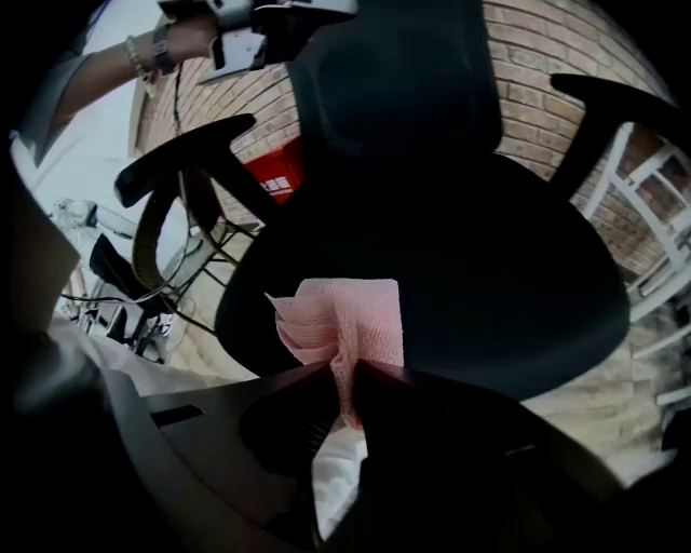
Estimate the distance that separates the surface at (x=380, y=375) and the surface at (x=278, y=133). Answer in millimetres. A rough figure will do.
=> 897 millimeters.
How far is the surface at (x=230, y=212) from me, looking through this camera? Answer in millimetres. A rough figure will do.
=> 1149 millimeters.
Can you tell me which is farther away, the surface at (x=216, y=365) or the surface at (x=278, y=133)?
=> The surface at (x=216, y=365).
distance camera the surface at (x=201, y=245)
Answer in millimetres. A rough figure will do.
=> 512 millimeters.
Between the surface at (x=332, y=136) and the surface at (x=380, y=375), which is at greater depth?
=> The surface at (x=332, y=136).
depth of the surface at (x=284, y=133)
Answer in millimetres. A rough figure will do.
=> 548 millimeters.
